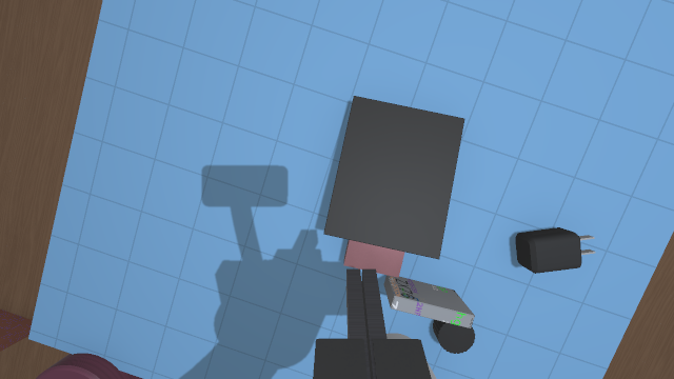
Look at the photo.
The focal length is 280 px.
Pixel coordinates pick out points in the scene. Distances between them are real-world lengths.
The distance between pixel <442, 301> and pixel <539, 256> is 8.7 centimeters.
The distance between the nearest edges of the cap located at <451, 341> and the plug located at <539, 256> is 6.9 centimeters.
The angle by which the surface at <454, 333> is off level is 0°.
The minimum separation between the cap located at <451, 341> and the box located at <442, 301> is 0.9 centimeters.
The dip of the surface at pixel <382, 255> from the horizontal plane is 0°.
